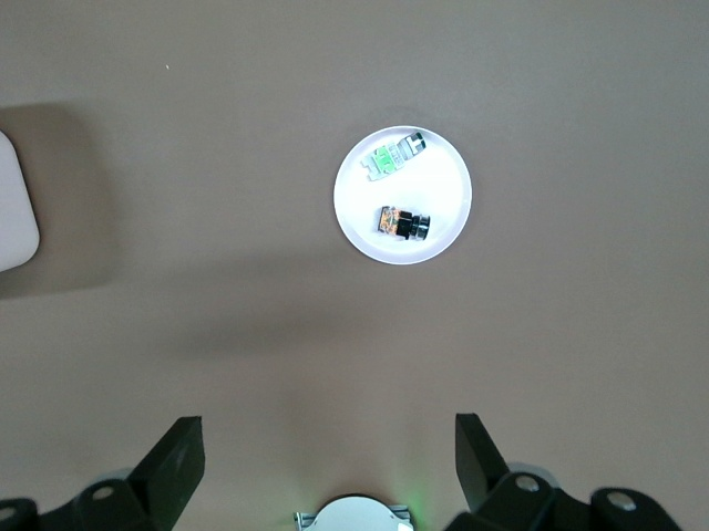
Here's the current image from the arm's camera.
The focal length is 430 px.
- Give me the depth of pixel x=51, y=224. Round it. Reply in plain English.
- In this image, the depth of pixel x=51, y=224 is roughly 0.60 m.
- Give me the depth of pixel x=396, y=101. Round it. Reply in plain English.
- In this image, the depth of pixel x=396, y=101 is roughly 0.56 m.
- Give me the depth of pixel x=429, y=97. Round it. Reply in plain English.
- In this image, the depth of pixel x=429, y=97 is roughly 0.56 m.
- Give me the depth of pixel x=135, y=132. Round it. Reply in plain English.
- In this image, the depth of pixel x=135, y=132 is roughly 0.58 m.
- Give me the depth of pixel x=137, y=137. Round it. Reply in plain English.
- In this image, the depth of pixel x=137, y=137 is roughly 0.58 m.
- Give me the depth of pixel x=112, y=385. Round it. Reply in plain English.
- In this image, the depth of pixel x=112, y=385 is roughly 0.66 m.
